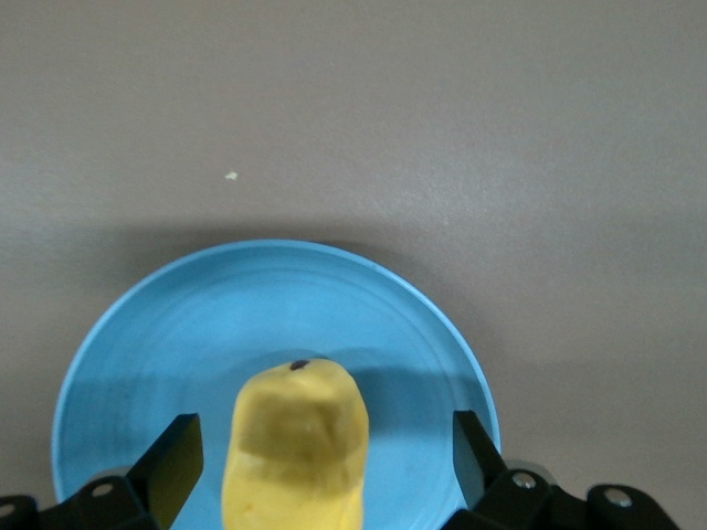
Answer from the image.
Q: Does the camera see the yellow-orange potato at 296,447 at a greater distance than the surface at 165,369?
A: No.
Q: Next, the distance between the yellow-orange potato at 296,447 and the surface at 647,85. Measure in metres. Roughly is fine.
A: 0.22 m
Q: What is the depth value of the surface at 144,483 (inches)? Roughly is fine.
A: About 4 in.
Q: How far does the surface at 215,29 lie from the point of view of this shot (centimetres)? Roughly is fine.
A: Somewhere near 19 cm.
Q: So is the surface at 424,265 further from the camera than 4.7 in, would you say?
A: Yes.
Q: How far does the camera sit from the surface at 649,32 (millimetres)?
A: It's 192 mm away.
